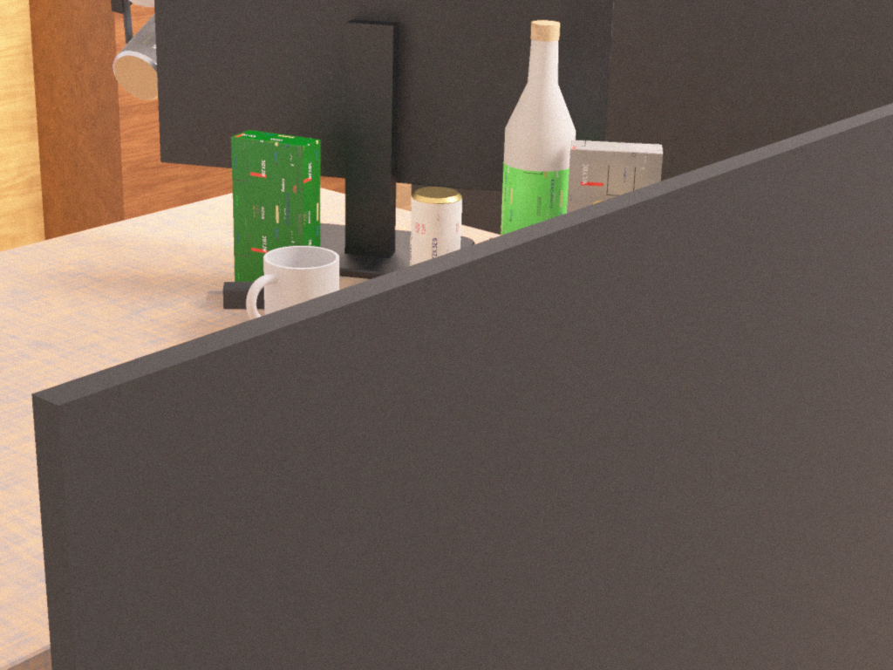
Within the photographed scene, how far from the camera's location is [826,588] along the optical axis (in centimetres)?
149.3

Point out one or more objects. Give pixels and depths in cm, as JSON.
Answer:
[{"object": "box", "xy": [273, 197], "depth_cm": 166.2}, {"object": "plug", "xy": [235, 296], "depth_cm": 164.1}]

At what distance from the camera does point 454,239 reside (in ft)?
5.276

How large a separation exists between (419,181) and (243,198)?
22.0cm

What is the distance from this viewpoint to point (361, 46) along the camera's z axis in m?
1.720

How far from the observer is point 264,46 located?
1774 millimetres

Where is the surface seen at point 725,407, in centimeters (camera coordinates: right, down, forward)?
(22.3, 5.8, 122.7)

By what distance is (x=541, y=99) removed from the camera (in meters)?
1.627

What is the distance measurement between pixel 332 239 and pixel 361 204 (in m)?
0.094

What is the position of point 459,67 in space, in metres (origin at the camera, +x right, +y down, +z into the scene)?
(0.014, -0.301, 1.730)

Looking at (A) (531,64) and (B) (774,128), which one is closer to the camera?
(A) (531,64)

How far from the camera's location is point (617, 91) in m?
2.100

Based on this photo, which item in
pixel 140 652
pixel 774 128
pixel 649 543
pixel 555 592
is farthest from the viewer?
pixel 774 128

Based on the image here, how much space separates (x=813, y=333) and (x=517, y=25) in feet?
1.840

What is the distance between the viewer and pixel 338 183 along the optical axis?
13.107 ft

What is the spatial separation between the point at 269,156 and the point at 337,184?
235.3 centimetres

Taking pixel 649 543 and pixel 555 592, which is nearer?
pixel 555 592

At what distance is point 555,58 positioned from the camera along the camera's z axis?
1.624m
